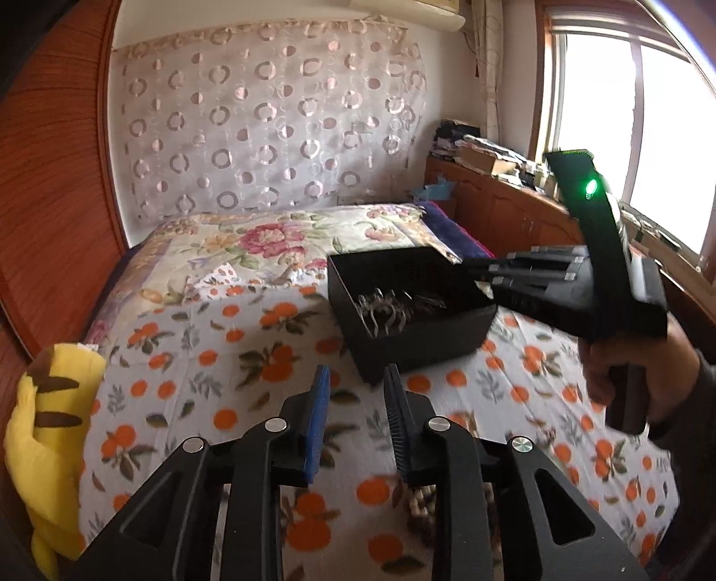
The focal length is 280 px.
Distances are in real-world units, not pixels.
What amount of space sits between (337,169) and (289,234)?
1.10 metres

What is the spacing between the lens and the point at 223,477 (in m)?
0.06

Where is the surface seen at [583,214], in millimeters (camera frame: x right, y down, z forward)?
(115, -46, 99)

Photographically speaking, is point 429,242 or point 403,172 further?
point 403,172

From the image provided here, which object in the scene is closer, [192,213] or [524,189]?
[524,189]

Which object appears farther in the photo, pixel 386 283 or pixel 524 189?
pixel 524 189

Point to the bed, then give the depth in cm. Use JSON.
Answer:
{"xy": [188, 358], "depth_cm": 23.0}

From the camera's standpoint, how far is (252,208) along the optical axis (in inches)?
73.05

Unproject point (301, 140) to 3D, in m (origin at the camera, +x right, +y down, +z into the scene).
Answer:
(-0.396, -1.163, 1.677)

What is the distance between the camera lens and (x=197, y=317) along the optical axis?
0.28 meters

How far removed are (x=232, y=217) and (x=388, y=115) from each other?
1.39 meters

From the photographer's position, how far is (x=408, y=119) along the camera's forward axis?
5.737ft

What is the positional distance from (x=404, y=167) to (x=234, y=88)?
143.6 cm

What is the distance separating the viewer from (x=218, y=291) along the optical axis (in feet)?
2.12

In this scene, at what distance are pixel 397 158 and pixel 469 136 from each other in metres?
0.61

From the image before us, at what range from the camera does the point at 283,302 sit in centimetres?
30.5

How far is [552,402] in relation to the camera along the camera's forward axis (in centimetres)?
20.4

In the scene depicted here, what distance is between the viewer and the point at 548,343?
26.9 centimetres
